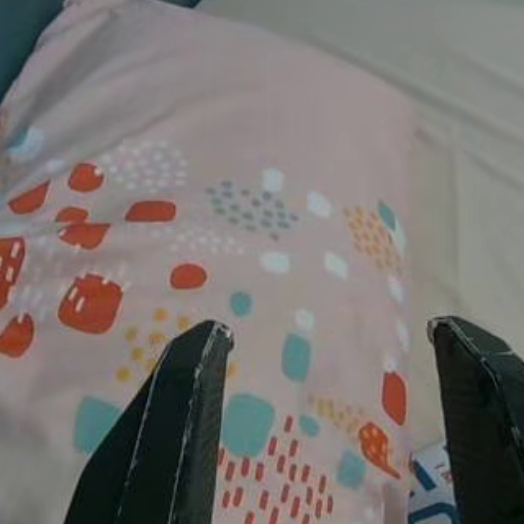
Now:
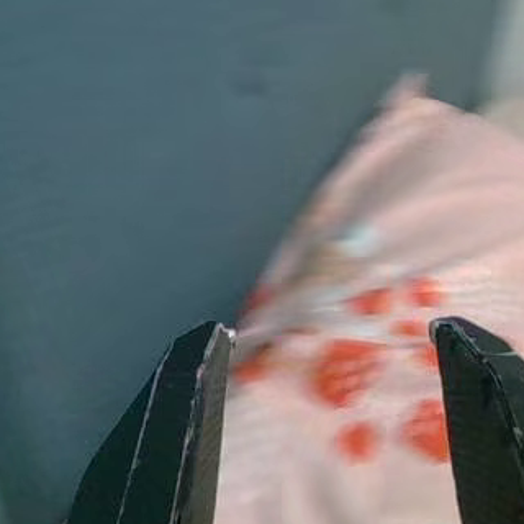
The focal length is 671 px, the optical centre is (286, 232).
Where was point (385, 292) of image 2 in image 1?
[47, 185]
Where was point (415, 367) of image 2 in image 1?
[69, 249]
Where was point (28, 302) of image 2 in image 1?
out of view
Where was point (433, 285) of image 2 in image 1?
[94, 169]
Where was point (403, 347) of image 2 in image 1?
[59, 234]
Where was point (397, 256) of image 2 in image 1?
[62, 150]
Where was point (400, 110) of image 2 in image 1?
[80, 4]
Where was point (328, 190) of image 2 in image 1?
[1, 103]
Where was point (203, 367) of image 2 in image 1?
on the gripper
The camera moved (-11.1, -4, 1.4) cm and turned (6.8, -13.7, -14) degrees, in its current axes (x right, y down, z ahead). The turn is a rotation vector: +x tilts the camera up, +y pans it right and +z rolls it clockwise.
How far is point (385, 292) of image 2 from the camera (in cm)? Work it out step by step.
In image 1: (47, 185)
Lens distortion: small
Corrected for the turn = (47, 185) rotated by (-6.8, 13.7, 14) degrees = (224, 230)
Shift in x = 224 - 385 = -161 px
Pixels from centre = 224 - 286 = -62 px
Depth = (focal length * move right - pixels from centre * move ahead) / shift = (671 * (-11.1) - (-62) * 1.4) / (-161) = (-7448.1 - (-86.8)) / (-161) = -7361.3 / (-161) = 45.7 cm
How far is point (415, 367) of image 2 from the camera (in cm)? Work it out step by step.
In image 1: (69, 249)
Lens distortion: small
Corrected for the turn = (69, 249) rotated by (-6.8, 13.7, 14) degrees = (227, 294)
Shift in x = 227 - 415 = -188 px
Pixels from centre = 227 - 286 = -59 px
Depth = (focal length * move right - pixels from centre * move ahead) / shift = (671 * (-11.1) - (-59) * 1.4) / (-188) = (-7448.1 - (-82.6)) / (-188) = -7365.5 / (-188) = 39.2 cm
